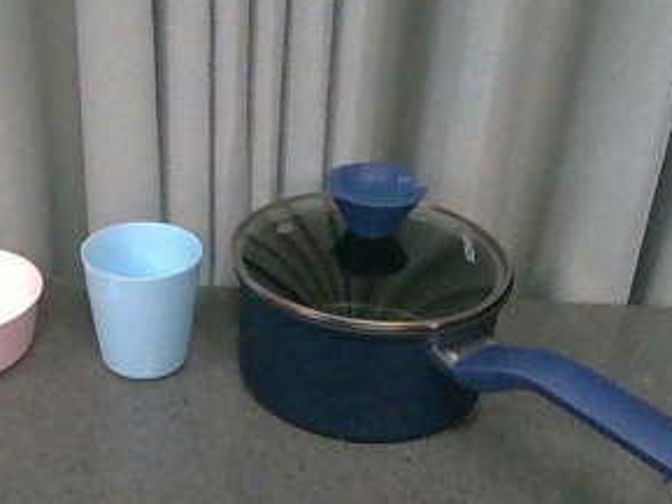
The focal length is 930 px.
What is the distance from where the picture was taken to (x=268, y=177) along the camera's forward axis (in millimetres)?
652

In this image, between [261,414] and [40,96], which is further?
[40,96]

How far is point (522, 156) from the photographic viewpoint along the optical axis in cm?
69.4

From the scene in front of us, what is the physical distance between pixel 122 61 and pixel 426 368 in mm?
276

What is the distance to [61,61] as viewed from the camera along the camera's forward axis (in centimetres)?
62.4

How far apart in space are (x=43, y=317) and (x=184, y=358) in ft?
0.382

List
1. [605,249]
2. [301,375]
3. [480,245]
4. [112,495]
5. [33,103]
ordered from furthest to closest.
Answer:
[605,249], [33,103], [480,245], [301,375], [112,495]

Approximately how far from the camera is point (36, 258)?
678 millimetres

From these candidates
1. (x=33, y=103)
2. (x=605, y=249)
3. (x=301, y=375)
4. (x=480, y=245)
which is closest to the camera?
(x=301, y=375)

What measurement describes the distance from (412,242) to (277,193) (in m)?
0.121

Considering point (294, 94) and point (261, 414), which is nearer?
point (261, 414)

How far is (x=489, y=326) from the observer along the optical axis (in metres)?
0.535

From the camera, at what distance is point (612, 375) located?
637 mm

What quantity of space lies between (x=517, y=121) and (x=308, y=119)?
0.150 meters

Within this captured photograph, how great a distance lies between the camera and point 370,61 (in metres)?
0.626

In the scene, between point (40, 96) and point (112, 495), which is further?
point (40, 96)

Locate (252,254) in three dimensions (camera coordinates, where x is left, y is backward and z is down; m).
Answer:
(0.051, -0.559, 0.002)

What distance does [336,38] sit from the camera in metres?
0.618

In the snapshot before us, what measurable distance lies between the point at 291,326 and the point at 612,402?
0.171 metres

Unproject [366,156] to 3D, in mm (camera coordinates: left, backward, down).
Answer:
(-19, -663, -66)

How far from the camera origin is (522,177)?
2.314 feet

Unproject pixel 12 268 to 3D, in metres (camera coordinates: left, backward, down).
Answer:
(0.222, -0.615, 0.011)

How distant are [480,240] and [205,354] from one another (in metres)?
0.191
